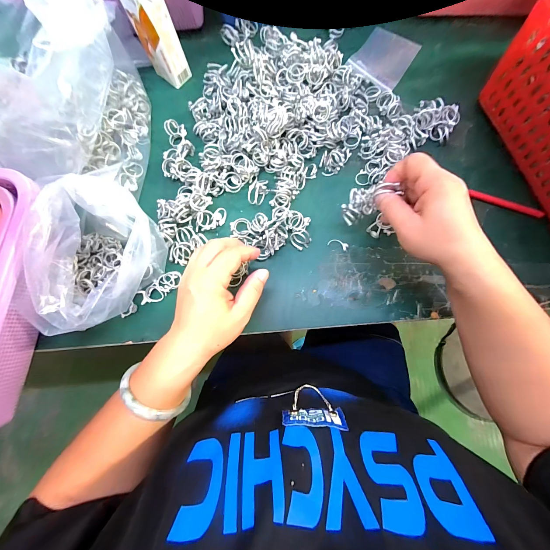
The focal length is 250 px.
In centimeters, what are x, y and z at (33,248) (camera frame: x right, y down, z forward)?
(-24.1, -2.6, 25.1)

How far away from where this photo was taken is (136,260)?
0.278m

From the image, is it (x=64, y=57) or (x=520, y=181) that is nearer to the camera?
(x=64, y=57)

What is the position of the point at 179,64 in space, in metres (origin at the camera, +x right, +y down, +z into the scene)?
(-0.142, -0.311, 0.373)

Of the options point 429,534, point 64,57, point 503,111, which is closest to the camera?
point 429,534

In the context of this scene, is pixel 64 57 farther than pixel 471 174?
No

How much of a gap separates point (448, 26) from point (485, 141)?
0.736ft

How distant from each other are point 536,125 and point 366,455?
410 millimetres

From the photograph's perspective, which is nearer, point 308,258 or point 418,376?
point 308,258

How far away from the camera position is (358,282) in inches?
12.61

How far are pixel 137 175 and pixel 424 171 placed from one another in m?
0.358

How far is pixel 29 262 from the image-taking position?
25.0cm

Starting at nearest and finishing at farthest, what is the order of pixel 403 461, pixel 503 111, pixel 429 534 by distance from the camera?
pixel 429 534
pixel 403 461
pixel 503 111

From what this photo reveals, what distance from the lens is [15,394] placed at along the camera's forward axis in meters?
0.282

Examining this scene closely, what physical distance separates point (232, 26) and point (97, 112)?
0.825 ft

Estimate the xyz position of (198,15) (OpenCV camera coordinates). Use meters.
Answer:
(-0.122, -0.414, 0.403)

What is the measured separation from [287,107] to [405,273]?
28.4 centimetres

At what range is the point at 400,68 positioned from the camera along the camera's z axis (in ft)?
1.289

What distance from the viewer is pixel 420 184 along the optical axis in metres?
0.223

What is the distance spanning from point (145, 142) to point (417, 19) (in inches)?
18.95

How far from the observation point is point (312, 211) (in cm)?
34.5

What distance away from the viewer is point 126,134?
36.4 cm

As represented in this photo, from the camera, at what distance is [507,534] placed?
14.1cm
